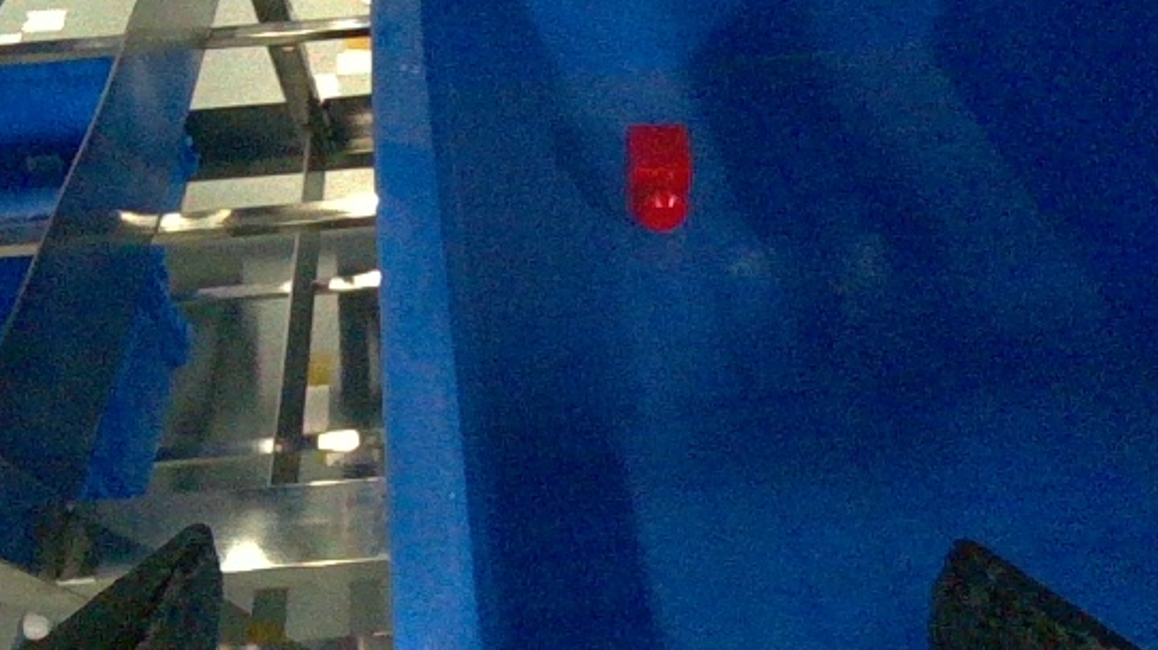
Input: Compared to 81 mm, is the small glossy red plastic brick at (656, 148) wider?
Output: Nope.
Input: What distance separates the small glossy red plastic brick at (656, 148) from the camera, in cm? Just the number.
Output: 46.0
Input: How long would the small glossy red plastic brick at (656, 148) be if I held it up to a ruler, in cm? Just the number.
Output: 5.9
